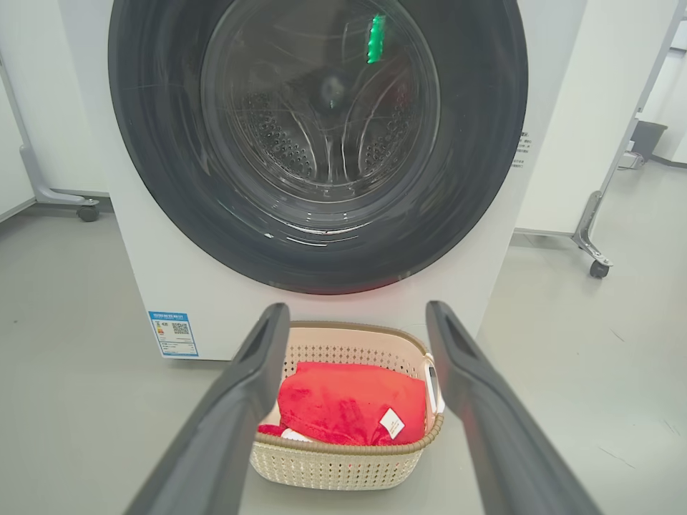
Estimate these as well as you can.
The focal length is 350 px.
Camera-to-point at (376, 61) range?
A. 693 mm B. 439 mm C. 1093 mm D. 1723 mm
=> B. 439 mm
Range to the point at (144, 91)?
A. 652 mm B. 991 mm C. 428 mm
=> C. 428 mm
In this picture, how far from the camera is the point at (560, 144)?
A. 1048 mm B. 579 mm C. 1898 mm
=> A. 1048 mm
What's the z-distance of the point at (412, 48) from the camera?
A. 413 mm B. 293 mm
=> A. 413 mm
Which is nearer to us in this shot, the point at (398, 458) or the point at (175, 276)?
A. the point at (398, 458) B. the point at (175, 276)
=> A. the point at (398, 458)
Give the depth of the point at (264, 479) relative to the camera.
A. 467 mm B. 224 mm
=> A. 467 mm
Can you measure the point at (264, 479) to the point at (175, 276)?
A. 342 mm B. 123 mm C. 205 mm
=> A. 342 mm
